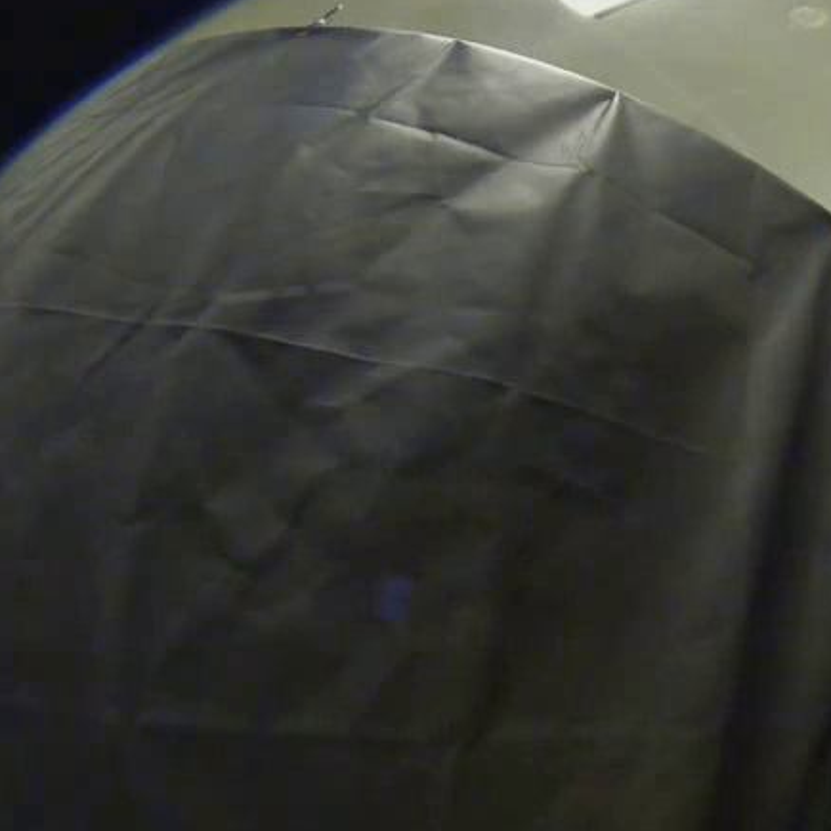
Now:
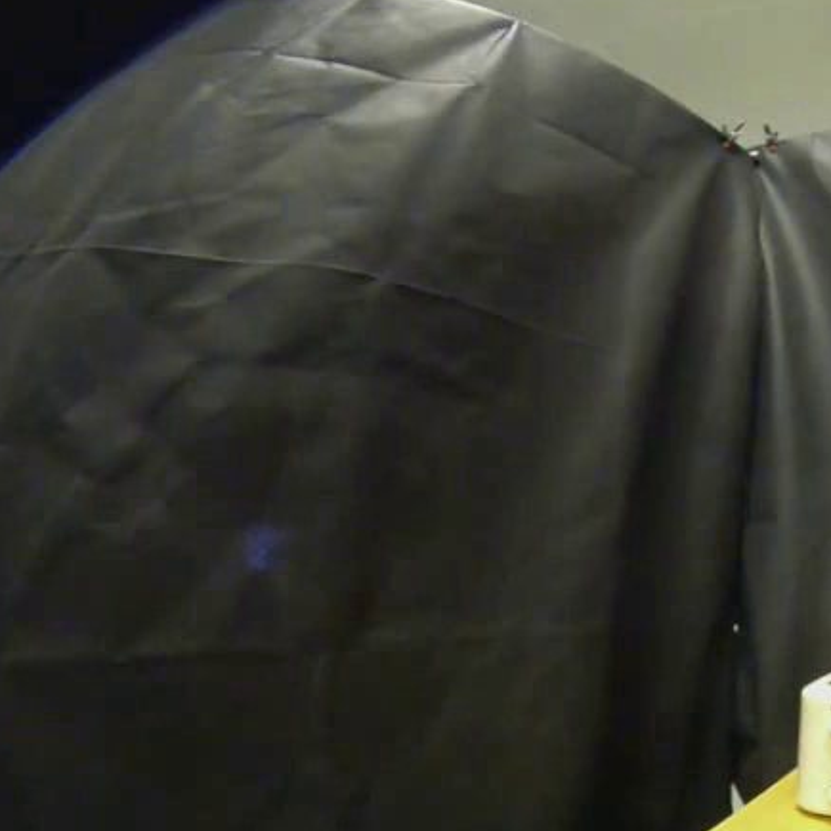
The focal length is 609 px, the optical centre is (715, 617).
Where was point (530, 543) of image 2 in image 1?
[653, 653]
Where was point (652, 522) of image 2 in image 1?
[771, 630]
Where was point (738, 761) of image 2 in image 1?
out of view
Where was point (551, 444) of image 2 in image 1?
[677, 557]
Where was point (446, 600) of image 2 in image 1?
[570, 705]
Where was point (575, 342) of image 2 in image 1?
[703, 455]
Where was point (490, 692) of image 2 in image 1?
[604, 790]
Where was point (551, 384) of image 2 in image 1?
[679, 498]
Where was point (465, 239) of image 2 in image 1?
[594, 349]
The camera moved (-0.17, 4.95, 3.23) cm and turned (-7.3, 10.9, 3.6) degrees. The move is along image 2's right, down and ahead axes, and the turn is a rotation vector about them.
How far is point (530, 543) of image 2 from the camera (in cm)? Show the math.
Same point in image 1: (653, 653)
Lens distortion: too large to triangulate
Depth by eye ≈ 53.7 cm
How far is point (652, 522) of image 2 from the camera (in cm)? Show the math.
Same point in image 1: (771, 630)
Lens distortion: too large to triangulate
Depth by eye ≈ 70.2 cm
